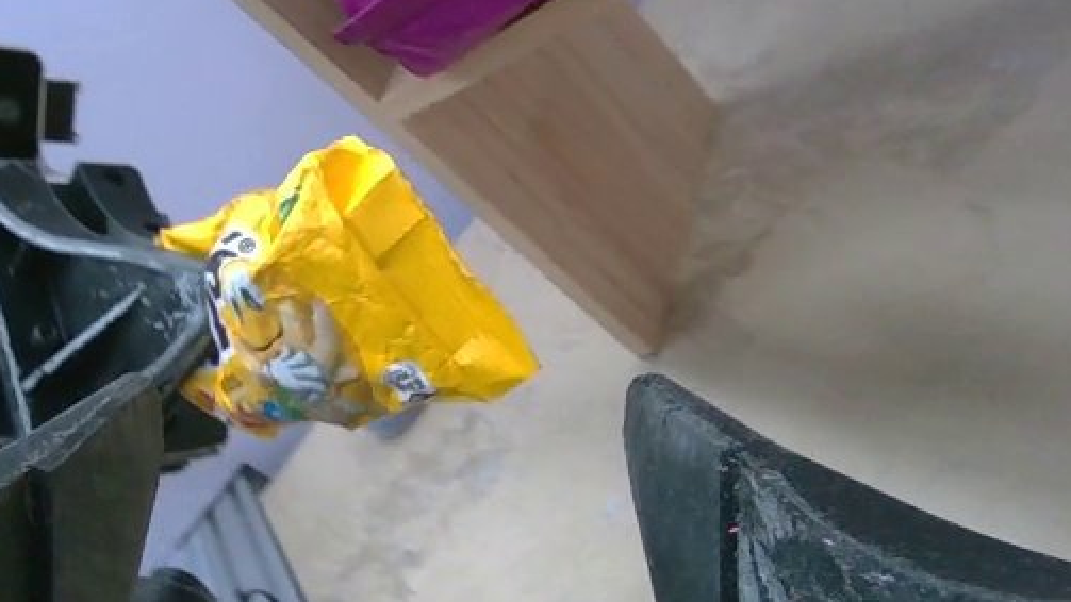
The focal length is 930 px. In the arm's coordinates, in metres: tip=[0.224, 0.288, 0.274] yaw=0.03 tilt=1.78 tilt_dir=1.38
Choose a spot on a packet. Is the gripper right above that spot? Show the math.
Packet: pixel (356, 326)
Going straight down, the gripper lands at: (392, 394)
Gap right in the image: about 0.005 m, after correcting for the viewing angle (in raw pixels, the point is left of the landing spot)
Gap up in the image: about 0.001 m
Image right, in the arm's axes = (cos(yaw), sin(yaw)) = (cos(0.03), sin(0.03)) = (1.000, 0.030)
Image up, in the arm's axes = (-sin(yaw), cos(yaw)) = (-0.030, 1.000)
Move = gap right * image right + gap up * image up = 0.005 * (1.000, 0.030) + 0.001 * (-0.030, 1.000) = (0.005, 0.001) m
Goal = tip + move = (0.224, 0.288) + (0.005, 0.001) = (0.229, 0.289) m
Distance to move = sqrt(0.005^2 + 0.001^2) = 0.005 m
Lined up (within 0.02 m)? 0.005 < 0.02, so yes
